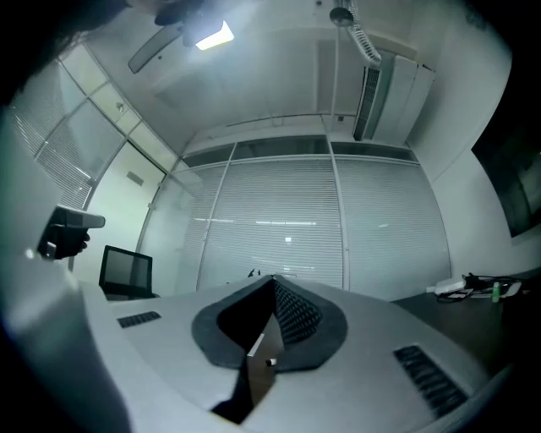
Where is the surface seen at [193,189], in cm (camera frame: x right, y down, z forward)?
(-106.7, -31.7, 159.0)

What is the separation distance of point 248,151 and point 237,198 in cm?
77.2

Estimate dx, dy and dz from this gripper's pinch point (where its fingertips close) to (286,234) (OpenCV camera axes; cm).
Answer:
(13.5, 14.5, 98.9)

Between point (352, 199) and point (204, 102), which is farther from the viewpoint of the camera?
point (204, 102)

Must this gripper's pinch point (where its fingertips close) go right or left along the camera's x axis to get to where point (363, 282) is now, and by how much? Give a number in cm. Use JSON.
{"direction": "right", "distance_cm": 73.6}

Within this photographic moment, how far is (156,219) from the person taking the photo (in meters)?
1.546

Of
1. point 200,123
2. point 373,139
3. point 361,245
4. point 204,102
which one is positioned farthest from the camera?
point 200,123

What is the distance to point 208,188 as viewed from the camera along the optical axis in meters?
1.530

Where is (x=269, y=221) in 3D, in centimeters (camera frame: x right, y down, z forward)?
(-2.0, 9.2, 117.5)

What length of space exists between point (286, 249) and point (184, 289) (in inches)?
44.61

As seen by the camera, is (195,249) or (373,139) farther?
(373,139)

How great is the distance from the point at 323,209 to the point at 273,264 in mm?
659

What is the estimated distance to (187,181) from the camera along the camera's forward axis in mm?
1702

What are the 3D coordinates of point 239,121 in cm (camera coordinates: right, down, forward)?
(-60.7, -173.2, 210.3)

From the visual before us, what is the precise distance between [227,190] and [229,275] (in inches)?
35.95

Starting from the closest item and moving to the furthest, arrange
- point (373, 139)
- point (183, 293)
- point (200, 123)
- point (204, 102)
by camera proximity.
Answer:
point (183, 293)
point (373, 139)
point (204, 102)
point (200, 123)

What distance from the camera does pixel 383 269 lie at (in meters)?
0.794

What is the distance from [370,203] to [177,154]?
3154 mm

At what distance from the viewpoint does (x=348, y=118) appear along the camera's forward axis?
1.617 metres

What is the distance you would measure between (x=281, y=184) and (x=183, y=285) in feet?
4.915

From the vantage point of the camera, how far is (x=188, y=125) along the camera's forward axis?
217.7 centimetres

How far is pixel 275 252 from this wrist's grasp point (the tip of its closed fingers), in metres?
0.988

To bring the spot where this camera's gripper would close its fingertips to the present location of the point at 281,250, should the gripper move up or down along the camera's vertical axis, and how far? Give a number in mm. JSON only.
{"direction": "down", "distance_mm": 274}

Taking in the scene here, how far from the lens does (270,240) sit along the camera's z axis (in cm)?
110.2

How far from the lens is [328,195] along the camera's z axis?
1.166 m

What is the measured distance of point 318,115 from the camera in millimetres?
1765

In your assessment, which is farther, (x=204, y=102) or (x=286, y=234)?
(x=204, y=102)
